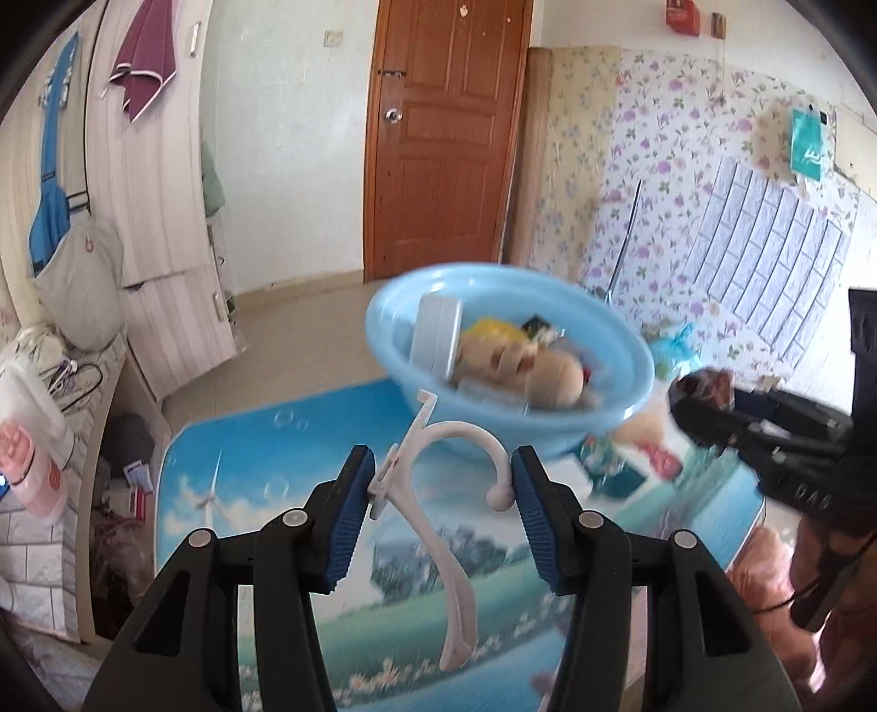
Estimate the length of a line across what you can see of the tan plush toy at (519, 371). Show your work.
Actual size ≈ 3.7 cm
Edges: (514, 392), (527, 341)
Apparent size = √((527 - 514)² + (392 - 341)²) = 53 px
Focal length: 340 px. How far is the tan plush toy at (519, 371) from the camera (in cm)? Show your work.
Distance = focal length × actual size / apparent size = 340 × 3.7 / 53 = 23.7 cm
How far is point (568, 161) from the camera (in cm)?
146.9
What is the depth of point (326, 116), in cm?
111.2
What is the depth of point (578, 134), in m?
1.339
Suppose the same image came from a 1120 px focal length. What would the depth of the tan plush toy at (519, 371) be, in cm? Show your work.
Distance = focal length × actual size / apparent size = 1120 × 3.7 / 53 = 78.2 cm
